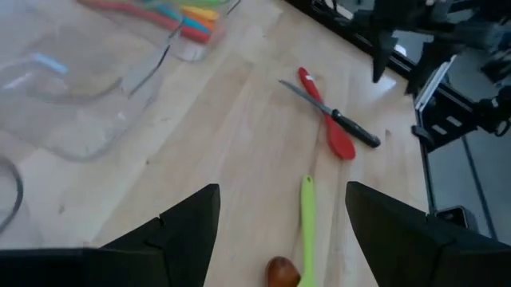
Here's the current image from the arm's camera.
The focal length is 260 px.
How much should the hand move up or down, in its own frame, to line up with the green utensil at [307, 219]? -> 13.3 cm down
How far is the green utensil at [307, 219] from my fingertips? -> approx 21.8 cm
